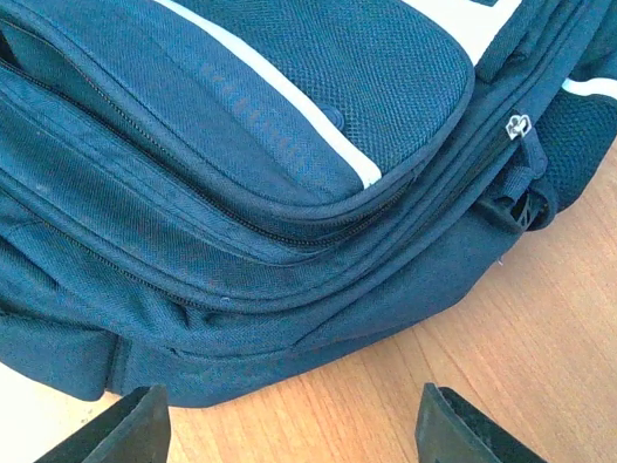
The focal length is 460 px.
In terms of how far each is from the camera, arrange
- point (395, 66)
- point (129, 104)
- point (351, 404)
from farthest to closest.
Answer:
point (351, 404), point (395, 66), point (129, 104)

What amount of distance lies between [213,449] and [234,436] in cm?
1.2

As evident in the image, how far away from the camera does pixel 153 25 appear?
186 millimetres

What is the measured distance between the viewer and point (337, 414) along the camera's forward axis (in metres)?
0.249

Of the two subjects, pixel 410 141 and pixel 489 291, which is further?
pixel 489 291

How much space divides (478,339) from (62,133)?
24.7 cm

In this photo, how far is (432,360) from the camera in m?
0.269

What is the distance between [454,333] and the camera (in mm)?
278

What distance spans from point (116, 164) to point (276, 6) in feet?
0.356

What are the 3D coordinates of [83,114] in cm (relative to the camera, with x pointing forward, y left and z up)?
(18.3, 9.1, 4.7)

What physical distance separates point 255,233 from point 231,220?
1.0 centimetres

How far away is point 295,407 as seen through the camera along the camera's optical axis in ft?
0.812

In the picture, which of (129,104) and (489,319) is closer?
(129,104)

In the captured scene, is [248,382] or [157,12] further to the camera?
[248,382]

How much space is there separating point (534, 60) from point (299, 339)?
0.186 m

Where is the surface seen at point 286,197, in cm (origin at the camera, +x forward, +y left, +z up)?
(16.5, 0.8, 1.2)

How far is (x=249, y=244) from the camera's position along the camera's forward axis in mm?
168

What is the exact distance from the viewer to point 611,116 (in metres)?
0.261

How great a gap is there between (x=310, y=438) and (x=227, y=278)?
4.74 inches

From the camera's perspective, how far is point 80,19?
17.5 cm

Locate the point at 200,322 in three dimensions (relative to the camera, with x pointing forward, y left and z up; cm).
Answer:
(18.1, 4.3, -3.7)

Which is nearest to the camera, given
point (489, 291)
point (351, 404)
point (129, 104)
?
point (129, 104)

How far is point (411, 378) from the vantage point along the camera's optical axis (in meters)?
0.263
